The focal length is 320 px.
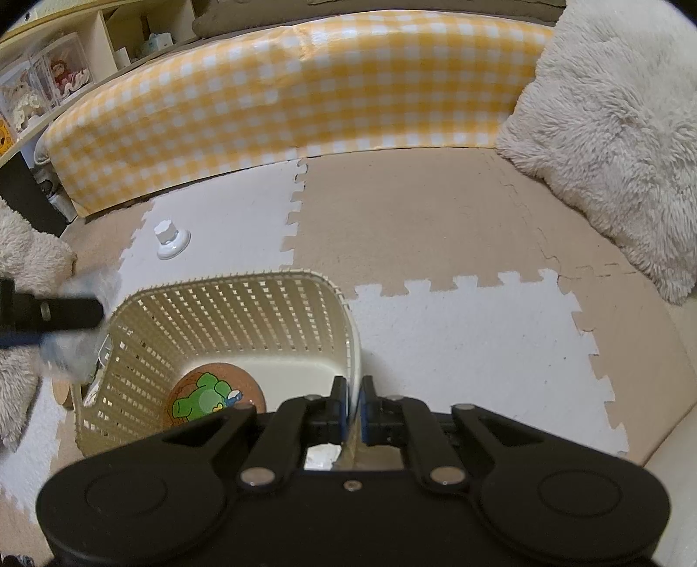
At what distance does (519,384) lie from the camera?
0.236 metres

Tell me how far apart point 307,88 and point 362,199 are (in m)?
0.185

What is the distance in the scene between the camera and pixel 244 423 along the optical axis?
0.079 metres

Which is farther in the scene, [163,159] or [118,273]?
[163,159]

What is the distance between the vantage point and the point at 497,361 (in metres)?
0.250

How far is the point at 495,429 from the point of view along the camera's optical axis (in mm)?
76

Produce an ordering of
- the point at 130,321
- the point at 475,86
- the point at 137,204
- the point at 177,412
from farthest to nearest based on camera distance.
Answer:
1. the point at 137,204
2. the point at 475,86
3. the point at 177,412
4. the point at 130,321

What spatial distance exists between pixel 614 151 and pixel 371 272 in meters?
0.322

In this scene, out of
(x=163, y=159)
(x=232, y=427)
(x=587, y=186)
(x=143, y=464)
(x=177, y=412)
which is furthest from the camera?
(x=163, y=159)

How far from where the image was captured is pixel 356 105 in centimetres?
41.5

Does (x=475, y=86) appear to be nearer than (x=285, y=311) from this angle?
No

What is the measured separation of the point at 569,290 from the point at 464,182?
0.210 metres

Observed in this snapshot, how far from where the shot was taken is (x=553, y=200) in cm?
37.0

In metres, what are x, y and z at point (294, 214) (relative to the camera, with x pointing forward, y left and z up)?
(0.402, 0.078, 0.113)

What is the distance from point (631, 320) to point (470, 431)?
1.038 feet

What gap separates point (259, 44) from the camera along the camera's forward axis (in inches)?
12.66

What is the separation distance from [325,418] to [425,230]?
303mm

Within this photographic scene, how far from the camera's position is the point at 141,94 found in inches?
13.51

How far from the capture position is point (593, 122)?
0.259 m

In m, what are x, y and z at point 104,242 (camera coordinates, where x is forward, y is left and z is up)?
(0.453, 0.454, 0.110)

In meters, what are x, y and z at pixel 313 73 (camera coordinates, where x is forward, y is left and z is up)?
(0.359, 0.055, 0.311)

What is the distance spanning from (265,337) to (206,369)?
2.83 inches
